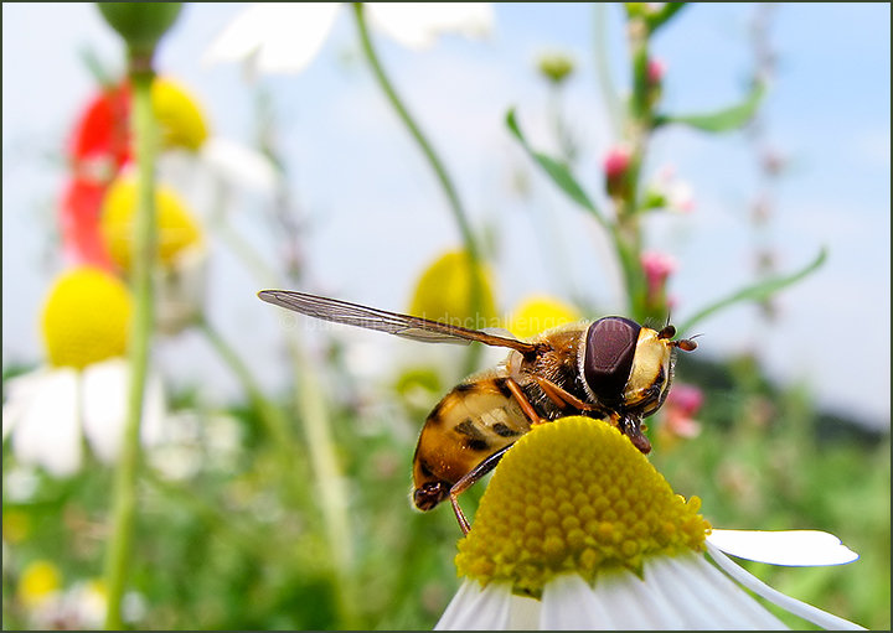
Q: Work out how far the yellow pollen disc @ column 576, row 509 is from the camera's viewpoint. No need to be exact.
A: Along the camera's viewing axis, the yellow pollen disc @ column 576, row 509 is 4 centimetres out.
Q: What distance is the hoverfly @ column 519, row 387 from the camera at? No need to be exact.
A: The hoverfly @ column 519, row 387 appears at a camera distance of 5 centimetres.
